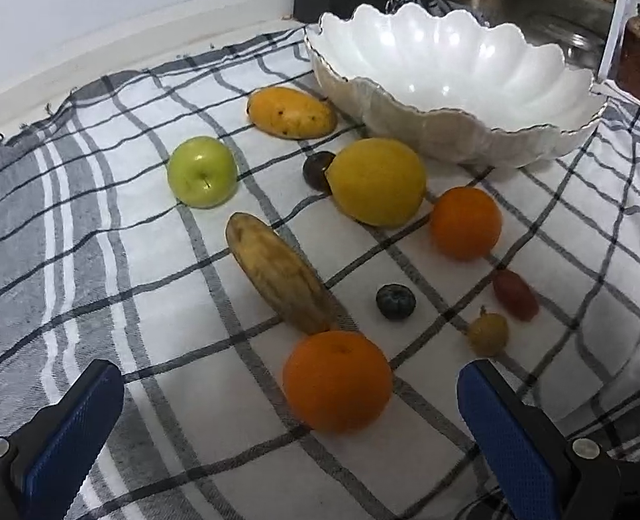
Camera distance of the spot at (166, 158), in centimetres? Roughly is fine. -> About 32 centimetres
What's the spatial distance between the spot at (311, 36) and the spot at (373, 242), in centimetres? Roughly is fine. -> About 21 centimetres
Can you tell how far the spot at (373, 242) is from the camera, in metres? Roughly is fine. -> About 0.26 metres
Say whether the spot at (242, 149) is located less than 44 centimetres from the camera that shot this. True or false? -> True
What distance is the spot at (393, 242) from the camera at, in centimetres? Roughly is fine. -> About 26 centimetres
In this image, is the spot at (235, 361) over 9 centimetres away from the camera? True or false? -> True
